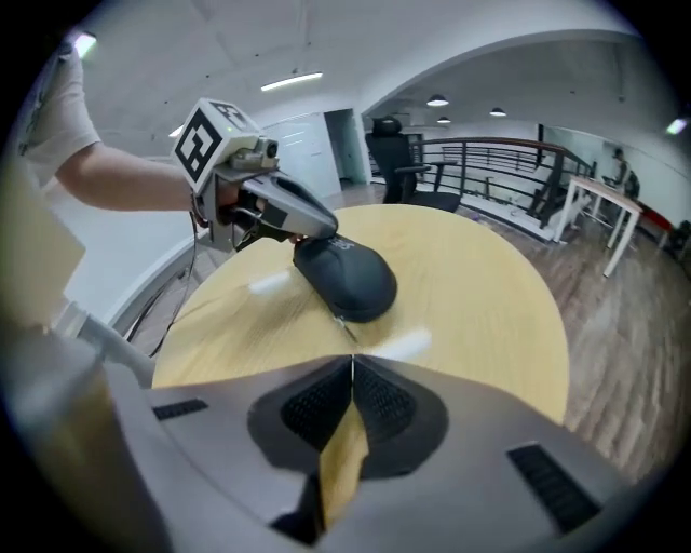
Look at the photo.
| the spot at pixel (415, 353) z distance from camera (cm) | 11.7 |
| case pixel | (351, 279) |
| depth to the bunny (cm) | not in the image |
